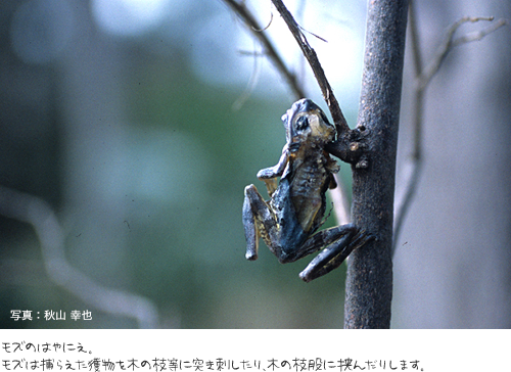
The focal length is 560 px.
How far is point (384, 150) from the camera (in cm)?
12.5
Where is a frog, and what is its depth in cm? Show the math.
Position in the image: (299, 198)
Edges: (299, 276), (304, 98)
Apparent span = √((304 - 299)² + (276 - 98)²) = 178 px
True span ≈ 4.3 cm
Depth = focal length × true span / apparent span = 560 × 4.3 / 178 = 13.5 cm
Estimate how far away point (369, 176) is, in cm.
12.6
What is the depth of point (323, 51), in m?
0.175
